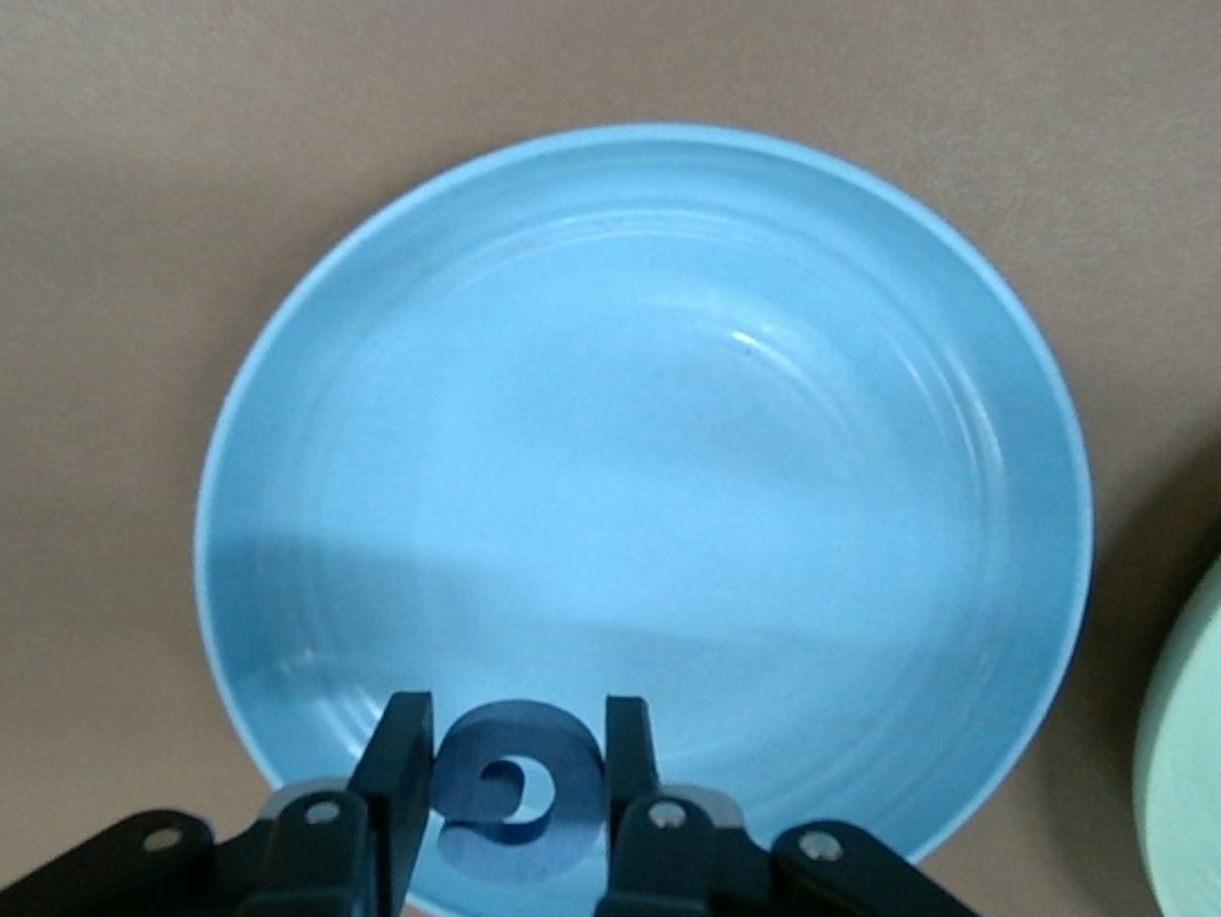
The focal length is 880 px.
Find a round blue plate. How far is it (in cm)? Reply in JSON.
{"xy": [663, 416], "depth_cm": 20.7}
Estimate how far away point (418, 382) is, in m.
0.201
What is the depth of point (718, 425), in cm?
20.8
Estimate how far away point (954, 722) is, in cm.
21.6
